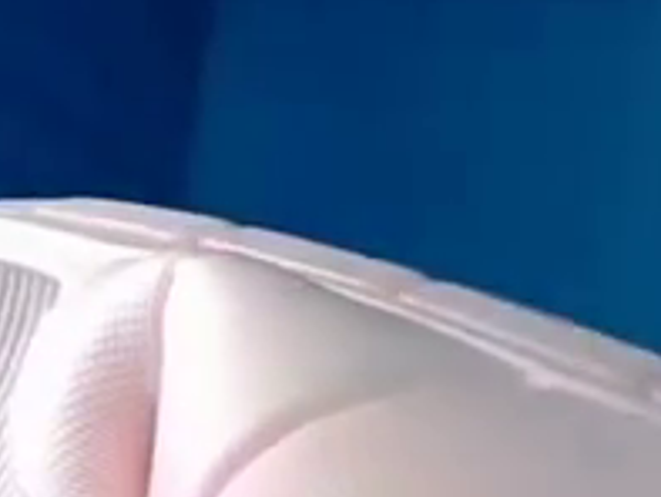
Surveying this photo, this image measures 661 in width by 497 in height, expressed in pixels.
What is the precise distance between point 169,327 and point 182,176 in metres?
0.283

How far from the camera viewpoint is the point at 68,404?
114 millimetres

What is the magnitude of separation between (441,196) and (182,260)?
0.254 meters

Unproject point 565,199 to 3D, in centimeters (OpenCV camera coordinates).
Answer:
(6.6, -1.3, 35.5)

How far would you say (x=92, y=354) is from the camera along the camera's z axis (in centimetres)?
11.6

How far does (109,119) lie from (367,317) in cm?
26.1

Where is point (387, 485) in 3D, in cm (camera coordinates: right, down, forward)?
(0.4, 1.9, 9.0)

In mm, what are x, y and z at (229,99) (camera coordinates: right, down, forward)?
(-37, -53, 403)

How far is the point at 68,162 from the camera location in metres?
0.337

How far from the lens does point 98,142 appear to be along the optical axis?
0.351m

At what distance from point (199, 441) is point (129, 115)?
28.0 cm

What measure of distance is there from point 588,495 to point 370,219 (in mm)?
283

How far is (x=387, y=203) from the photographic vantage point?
37.4cm

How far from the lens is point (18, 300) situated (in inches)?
4.90

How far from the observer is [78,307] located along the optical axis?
0.119 m

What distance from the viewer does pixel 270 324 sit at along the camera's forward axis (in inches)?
4.33

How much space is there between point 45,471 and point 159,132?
0.279 meters

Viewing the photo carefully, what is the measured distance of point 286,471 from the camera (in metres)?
0.093

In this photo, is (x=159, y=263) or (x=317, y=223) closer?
(x=159, y=263)
